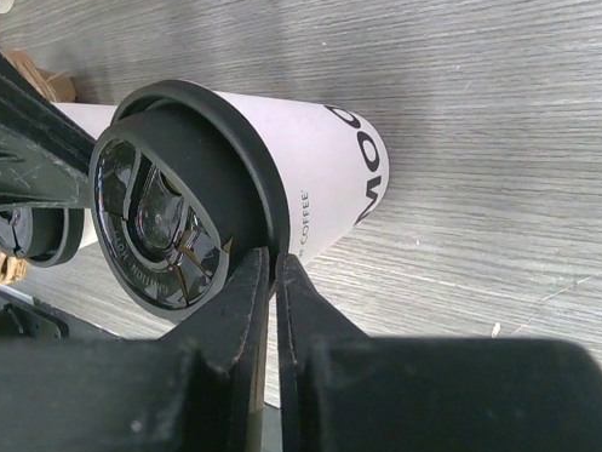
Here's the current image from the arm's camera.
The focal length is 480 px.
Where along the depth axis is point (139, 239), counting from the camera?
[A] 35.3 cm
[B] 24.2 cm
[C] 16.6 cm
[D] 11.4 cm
C
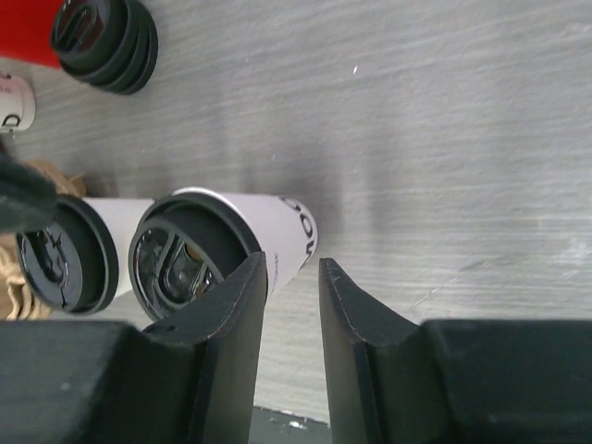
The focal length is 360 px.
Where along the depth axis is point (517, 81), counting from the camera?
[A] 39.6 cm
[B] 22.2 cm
B
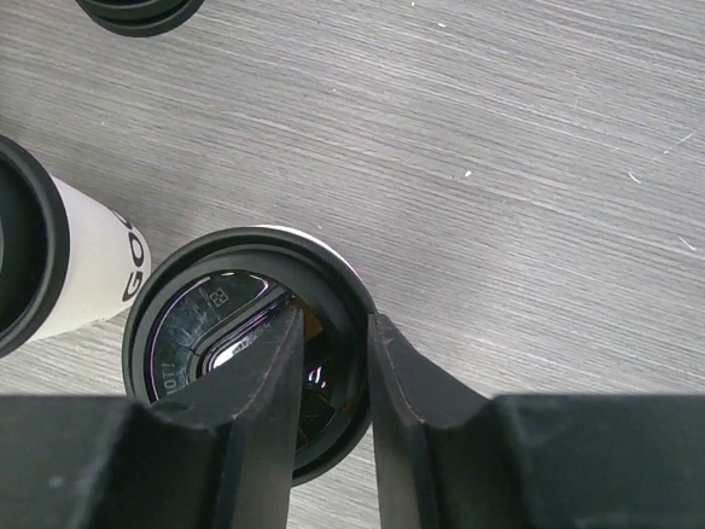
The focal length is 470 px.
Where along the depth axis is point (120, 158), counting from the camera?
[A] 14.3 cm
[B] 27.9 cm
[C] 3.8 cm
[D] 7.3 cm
B
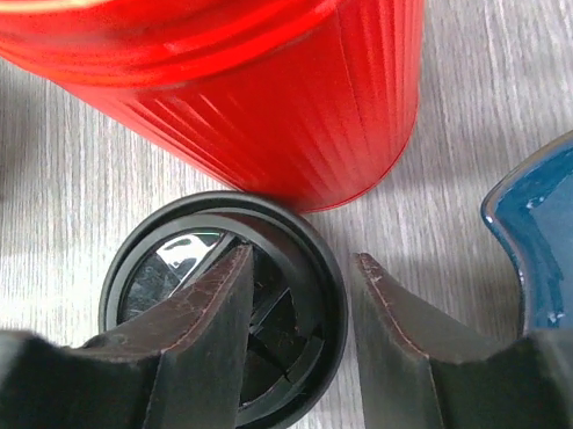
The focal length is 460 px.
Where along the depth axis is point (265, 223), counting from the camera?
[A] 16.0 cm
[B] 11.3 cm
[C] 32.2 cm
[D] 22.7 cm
A
